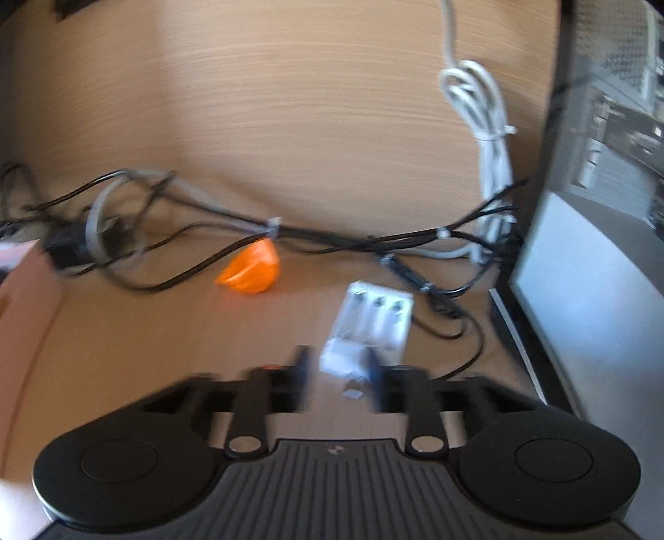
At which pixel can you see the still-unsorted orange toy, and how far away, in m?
[251, 270], 0.235 m

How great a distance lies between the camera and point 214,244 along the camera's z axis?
0.296m

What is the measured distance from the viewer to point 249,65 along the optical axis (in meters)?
0.207

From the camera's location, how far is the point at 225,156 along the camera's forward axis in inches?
10.05

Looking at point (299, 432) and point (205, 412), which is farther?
point (299, 432)

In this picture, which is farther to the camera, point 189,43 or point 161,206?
point 161,206

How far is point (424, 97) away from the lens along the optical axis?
0.221 m

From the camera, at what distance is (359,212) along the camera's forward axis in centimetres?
28.6

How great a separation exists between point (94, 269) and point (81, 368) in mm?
137

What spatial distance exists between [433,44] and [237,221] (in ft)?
0.789

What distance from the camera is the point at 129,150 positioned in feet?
0.797

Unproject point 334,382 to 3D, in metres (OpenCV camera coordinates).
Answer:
(-0.002, 0.063, 0.188)

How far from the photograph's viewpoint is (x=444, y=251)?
0.966 ft

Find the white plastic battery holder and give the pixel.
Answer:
(369, 322)

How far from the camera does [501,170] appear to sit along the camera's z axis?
0.227 m

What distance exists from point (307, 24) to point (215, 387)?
0.261 metres

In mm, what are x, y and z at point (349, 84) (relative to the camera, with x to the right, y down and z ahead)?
(10, -163, 219)

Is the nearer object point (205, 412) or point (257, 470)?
point (257, 470)

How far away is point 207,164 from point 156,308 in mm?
140
